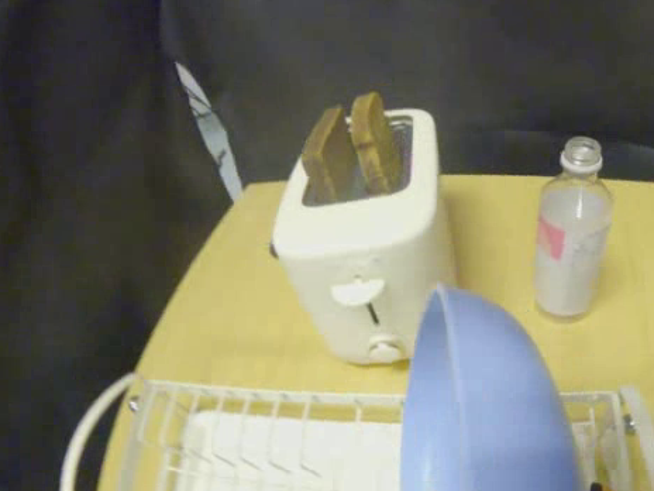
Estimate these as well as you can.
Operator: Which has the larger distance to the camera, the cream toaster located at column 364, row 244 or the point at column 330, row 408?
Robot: The point at column 330, row 408 lies farther out.
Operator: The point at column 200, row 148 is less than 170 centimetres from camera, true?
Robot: yes
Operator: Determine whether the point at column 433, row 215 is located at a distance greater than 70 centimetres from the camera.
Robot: no
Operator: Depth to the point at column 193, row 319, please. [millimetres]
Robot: About 561 millimetres.
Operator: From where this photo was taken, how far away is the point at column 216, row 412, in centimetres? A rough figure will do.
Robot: Approximately 44 centimetres.
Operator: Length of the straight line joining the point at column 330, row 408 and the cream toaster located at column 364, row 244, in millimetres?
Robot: Approximately 176 millimetres.
